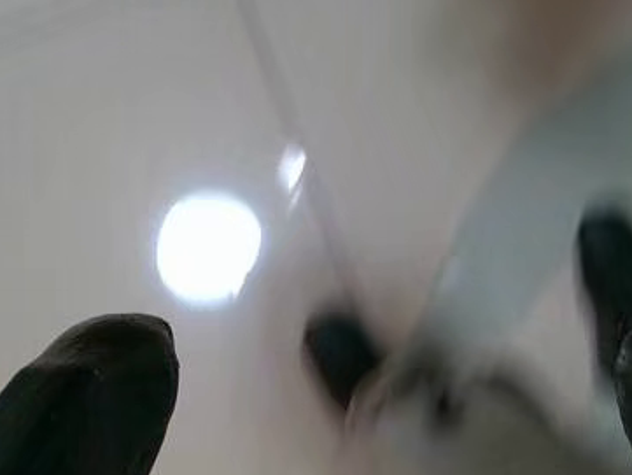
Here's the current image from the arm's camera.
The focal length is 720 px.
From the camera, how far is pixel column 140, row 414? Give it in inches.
It's roughly 3.3 inches from the lens.
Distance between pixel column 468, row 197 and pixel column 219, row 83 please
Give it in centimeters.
Estimated: 25.9 centimeters.
